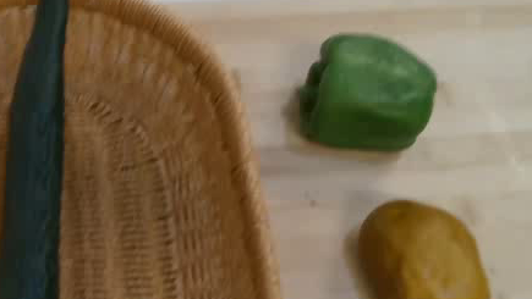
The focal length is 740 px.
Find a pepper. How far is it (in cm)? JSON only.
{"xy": [367, 93], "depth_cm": 48.5}
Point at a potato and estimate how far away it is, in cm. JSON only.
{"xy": [420, 258], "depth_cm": 44.6}
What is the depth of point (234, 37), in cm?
59.2
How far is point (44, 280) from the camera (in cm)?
43.6
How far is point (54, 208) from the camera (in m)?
0.460
